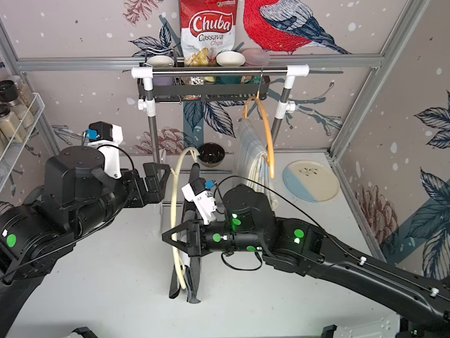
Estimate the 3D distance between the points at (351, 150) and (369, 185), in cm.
18.5
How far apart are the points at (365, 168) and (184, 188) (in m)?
0.863
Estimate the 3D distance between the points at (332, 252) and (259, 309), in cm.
46.0
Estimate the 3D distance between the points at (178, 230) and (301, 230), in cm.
22.4
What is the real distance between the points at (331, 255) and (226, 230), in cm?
17.0
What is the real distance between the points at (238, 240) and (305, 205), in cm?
67.0
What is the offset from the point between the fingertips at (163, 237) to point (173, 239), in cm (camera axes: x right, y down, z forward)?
2.2, 0.3, -0.9
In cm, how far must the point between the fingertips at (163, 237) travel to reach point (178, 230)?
4.7
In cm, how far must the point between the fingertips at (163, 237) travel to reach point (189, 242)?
7.1
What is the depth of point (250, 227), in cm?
47.5
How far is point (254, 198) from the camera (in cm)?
46.1
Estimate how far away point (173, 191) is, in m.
0.626
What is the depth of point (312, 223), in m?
0.482
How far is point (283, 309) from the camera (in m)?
0.836
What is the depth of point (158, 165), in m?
0.492
